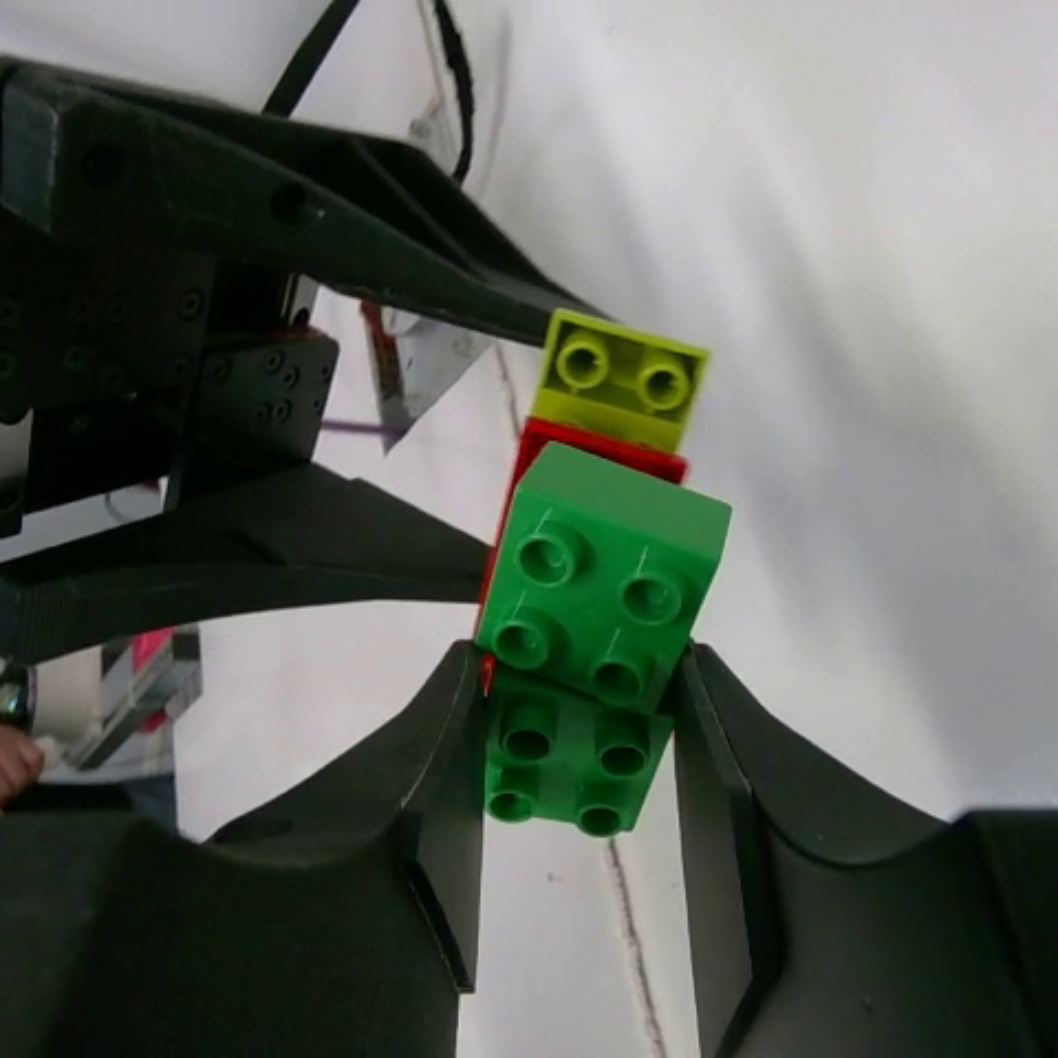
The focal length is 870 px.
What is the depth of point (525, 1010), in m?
0.43
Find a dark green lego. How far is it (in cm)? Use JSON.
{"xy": [571, 759], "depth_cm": 14.4}
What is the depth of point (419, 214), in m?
0.19
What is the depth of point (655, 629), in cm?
13.2
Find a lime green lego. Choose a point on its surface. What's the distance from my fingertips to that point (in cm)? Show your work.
Where the fingertips would meet: at (583, 666), depth ≈ 14.9 cm
Lime green lego: at (624, 384), depth ≈ 17.2 cm
Forward = object depth - fingertip depth = 17.2 - 14.9 = 2.3 cm
Right of the fingertips ≈ 0.8 cm
Down from the fingertips ≈ -5.2 cm
Distance = √(forward² + right² + down²) = √(2.3² + 0.8² + (-5.2)²) = 5.7 cm
